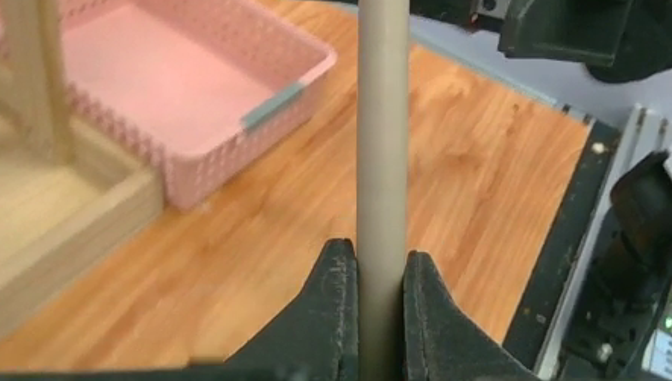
Query: What depth would a depth sensor at the camera report for pixel 284,275 (centimetres)? Just the number.
Result: 56.9
Query: What depth would a depth sensor at the camera report for pixel 240,107 (centimetres)? Just the number.
Result: 69.7
Query: What depth would a depth sensor at the camera report for pixel 43,337 (centimetres)? Just the number.
Result: 50.1
Query: What depth would a depth sensor at the camera report for pixel 193,175 (centimetres)? Just the number.
Result: 55.7
Query: What depth would a depth sensor at the camera report for pixel 238,184 (centimetres)? Just the number.
Result: 62.9
